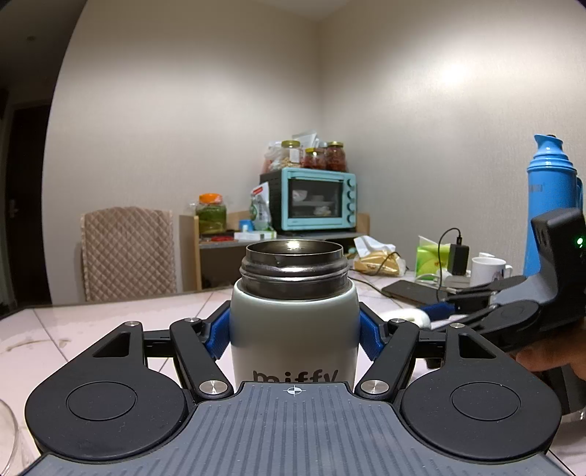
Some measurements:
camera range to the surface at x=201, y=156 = 128.1 cm
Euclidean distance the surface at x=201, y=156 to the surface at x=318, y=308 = 135.3 cm
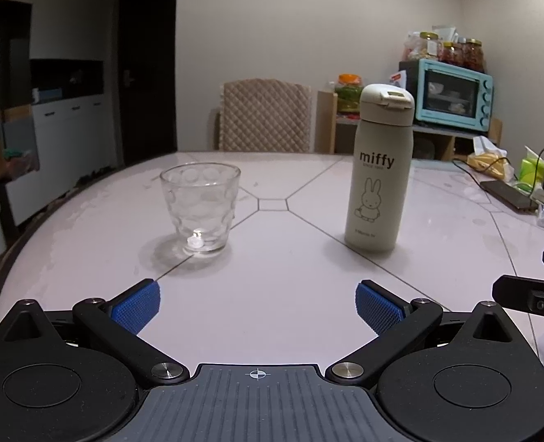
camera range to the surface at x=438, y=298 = 27.1 cm
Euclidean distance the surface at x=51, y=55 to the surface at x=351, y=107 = 224.9 cm
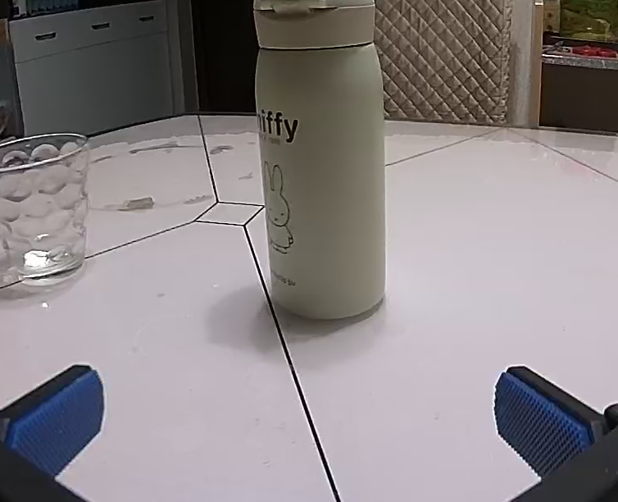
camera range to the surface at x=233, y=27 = 317.5 cm
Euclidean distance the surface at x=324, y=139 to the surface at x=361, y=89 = 3.1 cm
